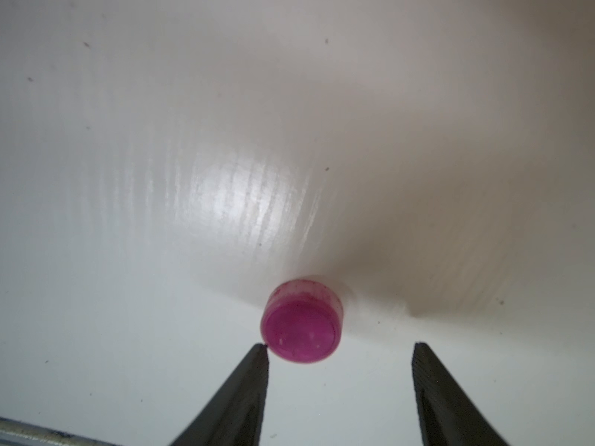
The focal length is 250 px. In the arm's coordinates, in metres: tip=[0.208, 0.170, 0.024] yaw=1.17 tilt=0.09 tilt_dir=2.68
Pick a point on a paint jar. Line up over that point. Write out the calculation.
Paint jar: pixel (302, 321)
Spot straight below the gripper: (336, 349)
Error right in the image ≈ -0.014 m
Error up in the image ≈ 0.013 m
Image right, in the arm's axes = (cos(yaw), sin(yaw)) = (cos(1.17), sin(1.17)) = (0.390, 0.921)
Image up, in the arm's axes = (-sin(yaw), cos(yaw)) = (-0.921, 0.390)
Move = error right × image right + error up × image up = -0.014 × (0.390, 0.921) + 0.013 × (-0.921, 0.390) = (-0.017, -0.008) m
Goal = tip + move = (0.208, 0.170) + (-0.017, -0.008) = (0.191, 0.162) m
Length of the move = √((-0.017)² + (-0.008)²) = 0.019 m
Lined up before the move (within 0.02 m)? 0.019 < 0.02, so yes
